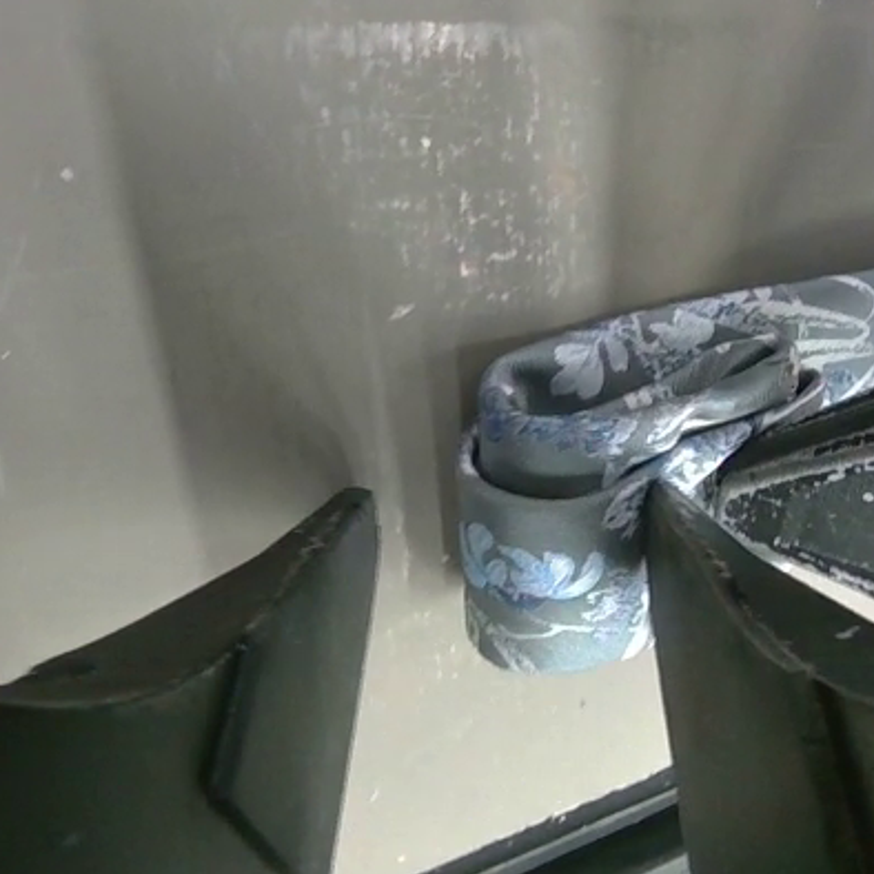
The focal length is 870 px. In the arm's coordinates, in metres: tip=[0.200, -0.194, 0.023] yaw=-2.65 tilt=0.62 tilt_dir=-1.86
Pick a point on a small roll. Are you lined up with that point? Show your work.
Small roll: at (557, 529)
Spot straight below the gripper: (507, 507)
Error right in the image ≈ 0.004 m
Error up in the image ≈ 0.003 m
Image right, in the arm's axes = (cos(yaw), sin(yaw)) = (cos(-2.65), sin(-2.65)) = (-0.882, -0.472)
Image up, in the arm's axes = (-sin(yaw), cos(yaw)) = (0.472, -0.882)
Move = error right × image right + error up × image up = 0.004 × (-0.882, -0.472) + 0.003 × (0.472, -0.882) = (-0.002, -0.005) m
Target = tip + move = (0.200, -0.194) + (-0.002, -0.005) = (0.198, -0.199) m
Length of the move = √((-0.002)² + (-0.005)²) = 0.005 m
Lined up (within 0.02 m)? 0.005 < 0.02, so yes
